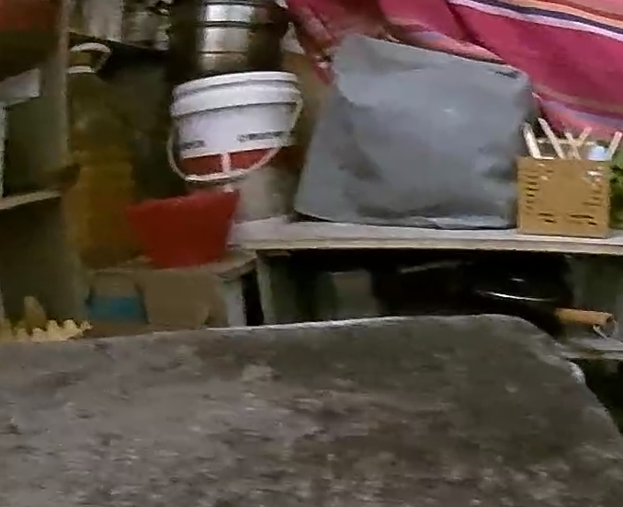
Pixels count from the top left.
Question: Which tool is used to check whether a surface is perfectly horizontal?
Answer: A spirit level

Question: Given the grey bag near [420, 148] and the spot at pixel [436, 27], return the one closer to the camera. Answer in JSON.
Answer: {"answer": "grey bag near [420, 148]"}

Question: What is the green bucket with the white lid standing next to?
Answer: The bucket with the white lid is white and red, not green, and it stands by a red container.

Question: What distance separates the point near [450, 236] from the camera (cm)? Answer in JSON.
Answer: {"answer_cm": 91.4}

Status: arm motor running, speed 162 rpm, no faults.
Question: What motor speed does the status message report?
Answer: 162 rpm

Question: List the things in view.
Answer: Worn tabletop, lidded bucket, red container, grey bag-like item, holder with sticks, striped cloth, shelves, dark pan

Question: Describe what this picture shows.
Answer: A worn dark tabletop fills the front, with cluttered shelves behind it holding a bucket, a large grey item, a small holder of sticks and a striped pink cloth.

